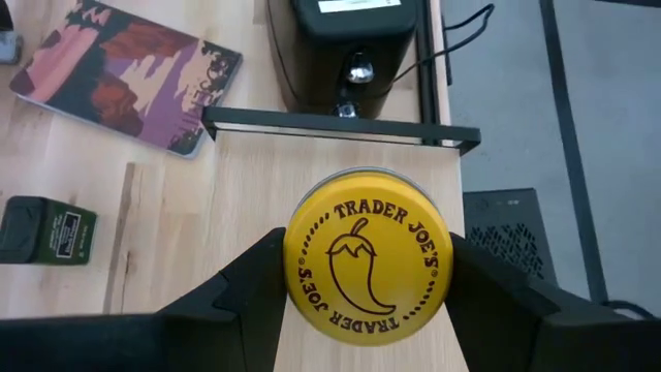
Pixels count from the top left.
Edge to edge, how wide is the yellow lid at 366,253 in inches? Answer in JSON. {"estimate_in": 1.8}
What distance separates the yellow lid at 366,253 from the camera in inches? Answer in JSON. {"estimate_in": 3.4}
